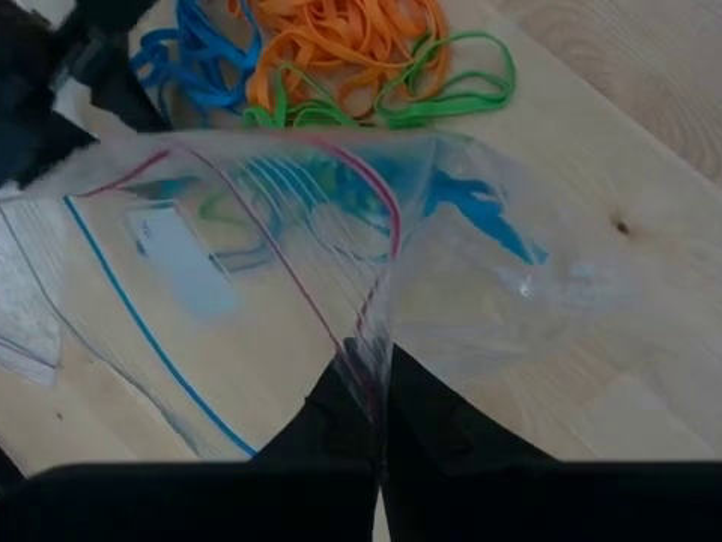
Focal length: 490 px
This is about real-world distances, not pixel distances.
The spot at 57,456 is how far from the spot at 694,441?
around 45.8cm
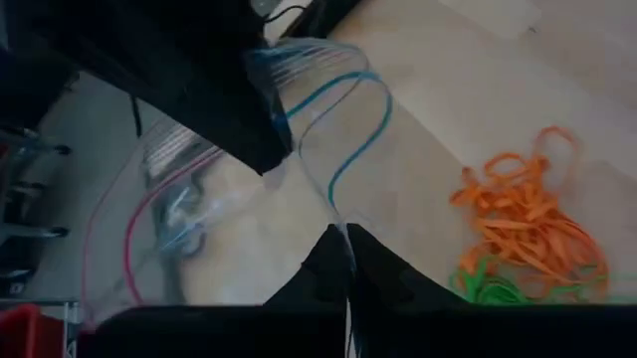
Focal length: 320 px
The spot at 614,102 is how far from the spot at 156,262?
around 71.8cm
